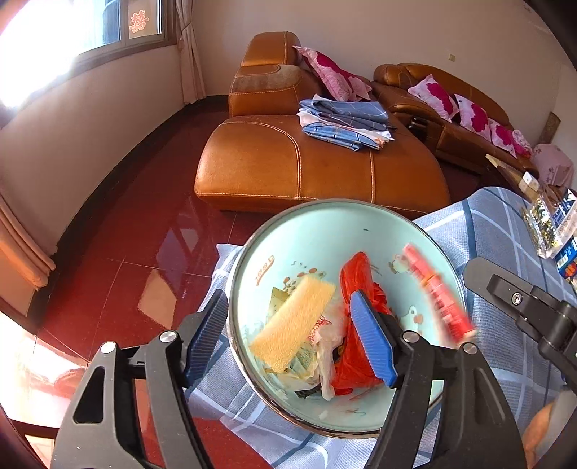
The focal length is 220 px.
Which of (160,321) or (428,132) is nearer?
(160,321)

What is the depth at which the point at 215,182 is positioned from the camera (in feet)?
2.313

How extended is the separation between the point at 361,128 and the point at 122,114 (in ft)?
5.139

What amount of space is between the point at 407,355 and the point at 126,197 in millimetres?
1503

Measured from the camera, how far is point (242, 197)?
0.716 metres

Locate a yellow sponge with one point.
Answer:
(294, 327)

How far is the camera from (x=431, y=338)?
181 millimetres

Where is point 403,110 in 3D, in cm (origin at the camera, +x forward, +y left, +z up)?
(130.7, -85.3, 94.2)

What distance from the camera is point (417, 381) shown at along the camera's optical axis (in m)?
0.051

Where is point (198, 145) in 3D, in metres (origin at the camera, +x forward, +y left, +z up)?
(1.506, 0.695, 0.699)

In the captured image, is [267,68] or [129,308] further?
[267,68]

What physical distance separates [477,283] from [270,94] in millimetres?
1045

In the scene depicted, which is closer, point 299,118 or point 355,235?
point 355,235

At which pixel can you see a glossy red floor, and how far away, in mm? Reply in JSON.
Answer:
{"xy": [119, 260], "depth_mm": 820}

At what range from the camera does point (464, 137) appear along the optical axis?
1289 mm

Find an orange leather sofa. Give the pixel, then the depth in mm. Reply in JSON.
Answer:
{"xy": [289, 170], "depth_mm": 705}

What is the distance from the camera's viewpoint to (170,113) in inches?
66.55

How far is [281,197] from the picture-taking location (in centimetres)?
70.4

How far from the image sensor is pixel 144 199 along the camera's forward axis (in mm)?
1096

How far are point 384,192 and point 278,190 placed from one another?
0.352 meters
